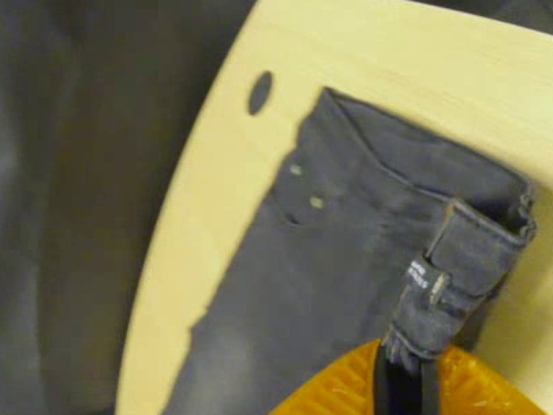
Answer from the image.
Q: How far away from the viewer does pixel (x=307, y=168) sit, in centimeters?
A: It's roughly 38 centimeters from the lens.
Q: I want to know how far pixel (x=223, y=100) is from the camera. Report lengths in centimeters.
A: Its depth is about 58 centimeters.
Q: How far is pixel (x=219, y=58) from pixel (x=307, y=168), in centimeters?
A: Straight line: 36 centimeters.
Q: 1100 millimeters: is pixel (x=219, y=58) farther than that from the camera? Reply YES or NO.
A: NO
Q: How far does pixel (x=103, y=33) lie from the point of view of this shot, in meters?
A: Maybe 0.54 meters.
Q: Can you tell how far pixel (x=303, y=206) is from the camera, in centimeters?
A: About 38 centimeters from the camera.
